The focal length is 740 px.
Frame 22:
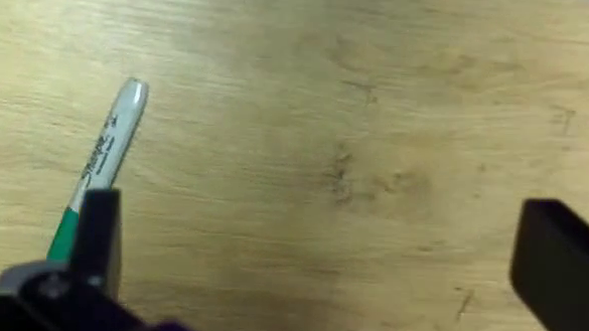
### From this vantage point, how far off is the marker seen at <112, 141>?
roughly 43.4 cm

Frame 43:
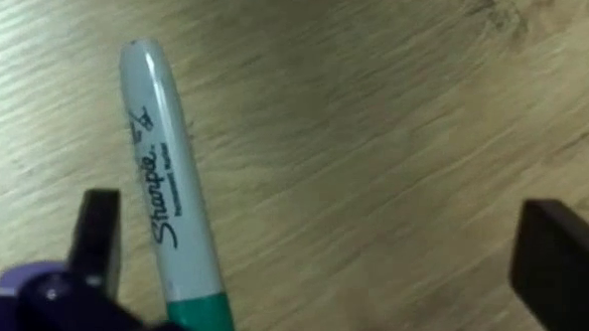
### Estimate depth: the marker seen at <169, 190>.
roughly 24.4 cm

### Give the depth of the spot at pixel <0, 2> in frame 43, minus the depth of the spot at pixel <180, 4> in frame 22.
-18.9 cm

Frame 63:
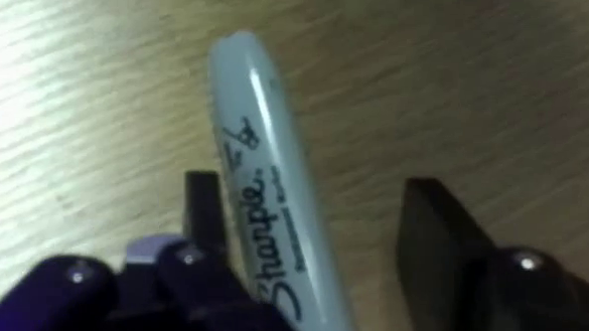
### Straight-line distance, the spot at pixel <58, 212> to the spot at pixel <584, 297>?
roughly 11.6 cm

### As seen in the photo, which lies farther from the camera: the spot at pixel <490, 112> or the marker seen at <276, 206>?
the spot at pixel <490, 112>

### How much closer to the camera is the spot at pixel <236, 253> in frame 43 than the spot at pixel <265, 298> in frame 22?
21.4 cm

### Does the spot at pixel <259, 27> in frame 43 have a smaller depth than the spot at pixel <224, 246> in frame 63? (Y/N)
N

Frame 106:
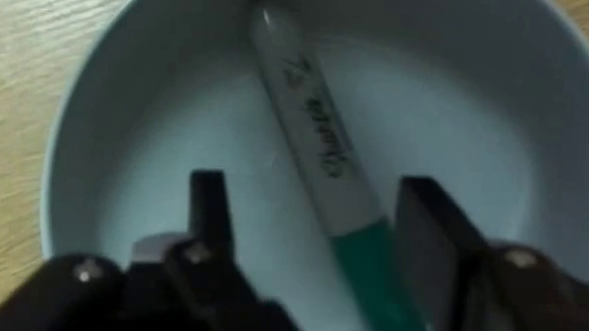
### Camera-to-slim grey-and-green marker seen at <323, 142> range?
roughly 27.5 cm

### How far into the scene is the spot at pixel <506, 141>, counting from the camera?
roughly 29.9 cm

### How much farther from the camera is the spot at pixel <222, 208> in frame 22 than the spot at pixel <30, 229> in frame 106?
18.2 cm

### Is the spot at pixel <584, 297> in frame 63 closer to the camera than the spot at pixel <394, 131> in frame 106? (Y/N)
Y

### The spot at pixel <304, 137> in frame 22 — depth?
roughly 46.7 cm

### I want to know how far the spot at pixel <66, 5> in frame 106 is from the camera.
roughly 28.7 cm

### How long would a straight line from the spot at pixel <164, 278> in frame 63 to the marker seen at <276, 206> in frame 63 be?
roughly 5.1 cm

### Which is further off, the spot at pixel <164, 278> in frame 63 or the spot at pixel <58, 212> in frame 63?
the spot at pixel <58, 212> in frame 63

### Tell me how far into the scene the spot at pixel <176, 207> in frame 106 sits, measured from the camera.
roughly 28.8 cm

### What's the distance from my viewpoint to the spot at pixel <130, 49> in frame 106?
roughly 25.5 cm

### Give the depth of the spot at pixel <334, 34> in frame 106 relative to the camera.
roughly 29.4 cm

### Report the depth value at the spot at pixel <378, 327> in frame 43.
roughly 27.6 cm

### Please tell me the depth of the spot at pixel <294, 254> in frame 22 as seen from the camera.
roughly 47.7 cm

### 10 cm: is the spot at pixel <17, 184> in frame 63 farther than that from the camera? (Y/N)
Y

